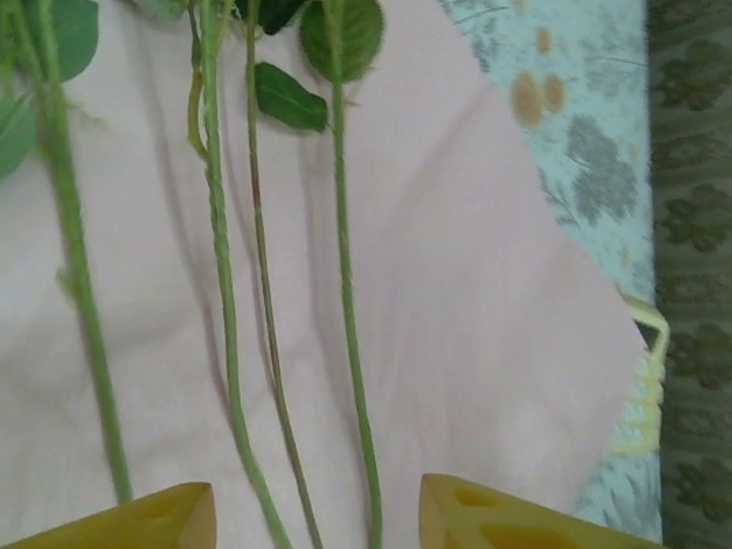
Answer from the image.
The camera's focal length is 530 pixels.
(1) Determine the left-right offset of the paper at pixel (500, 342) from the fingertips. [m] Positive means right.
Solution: 0.129
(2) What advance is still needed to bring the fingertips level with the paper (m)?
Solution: 0.242
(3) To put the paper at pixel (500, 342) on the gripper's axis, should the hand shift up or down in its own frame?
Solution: down
